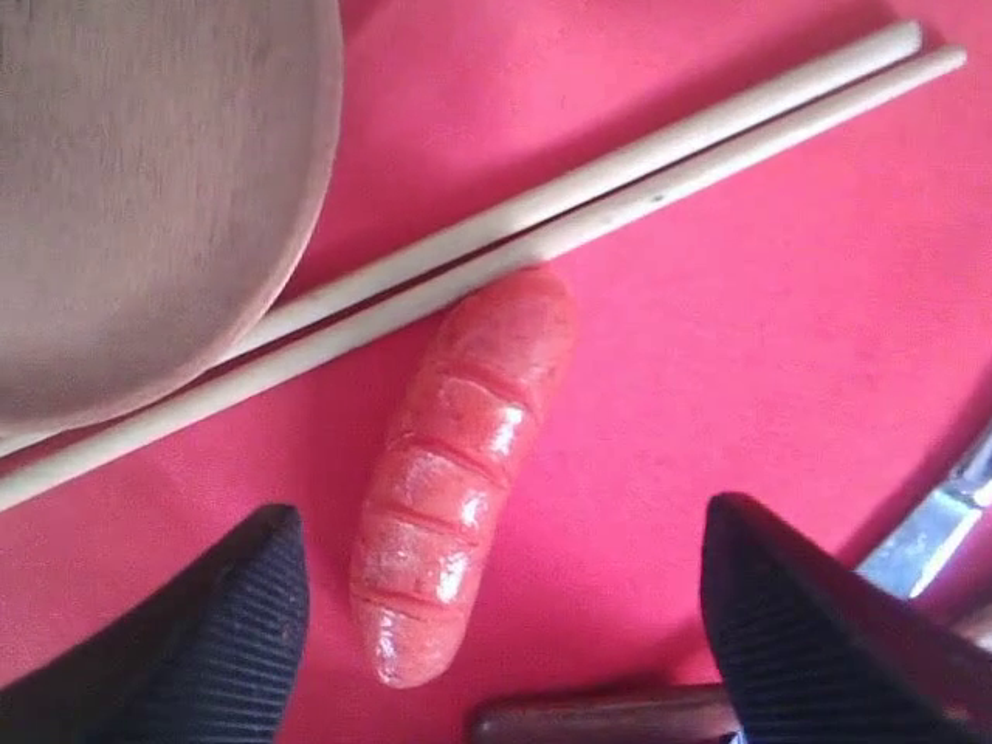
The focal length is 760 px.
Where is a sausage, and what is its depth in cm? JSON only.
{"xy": [450, 465], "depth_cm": 14.9}
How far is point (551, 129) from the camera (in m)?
0.16
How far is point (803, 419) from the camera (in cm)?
16.9
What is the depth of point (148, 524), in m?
0.18
